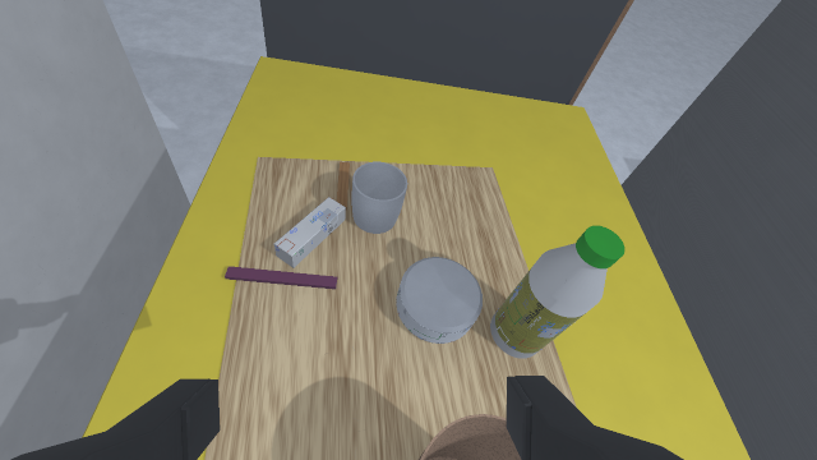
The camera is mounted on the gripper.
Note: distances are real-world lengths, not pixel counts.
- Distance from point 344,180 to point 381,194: 53 mm
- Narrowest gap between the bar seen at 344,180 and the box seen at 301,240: 7 mm
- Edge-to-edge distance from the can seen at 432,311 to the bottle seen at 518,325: 19 mm
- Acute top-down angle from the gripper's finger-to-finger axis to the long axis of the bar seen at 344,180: 88 deg
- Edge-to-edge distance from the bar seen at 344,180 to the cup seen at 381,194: 8 mm
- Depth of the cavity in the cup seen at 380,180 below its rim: 59 mm
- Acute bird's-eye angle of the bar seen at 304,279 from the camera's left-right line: 1 deg
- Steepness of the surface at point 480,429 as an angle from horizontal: 86 deg
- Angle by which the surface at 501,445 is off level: 85 deg
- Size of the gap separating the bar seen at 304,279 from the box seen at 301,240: 7 mm
